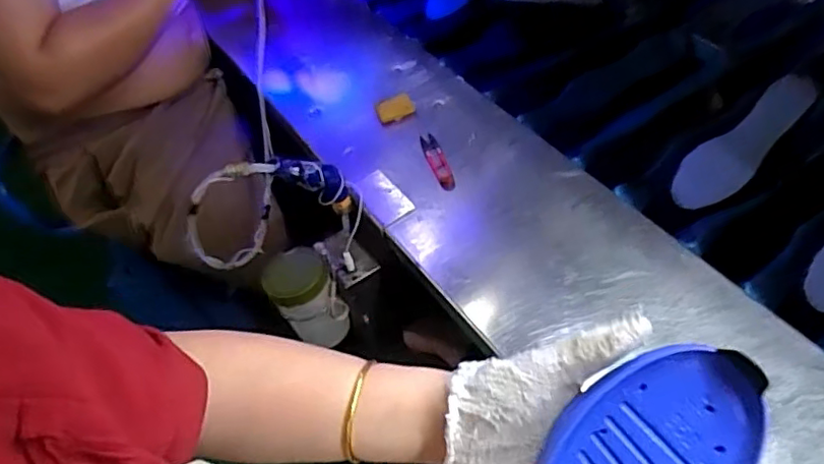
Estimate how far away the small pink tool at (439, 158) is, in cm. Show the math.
Opposite edges: (424, 134), (451, 190)
Physical size parallel to the image plane ≈ 7.9 cm
Size in the image = √((451 - 424)² + (190 - 134)²) = 62 px
Focal length ≈ 610 px
Depth = focal length · physical size / size in the image = 610 · 7.9 / 62 = 77.7 cm
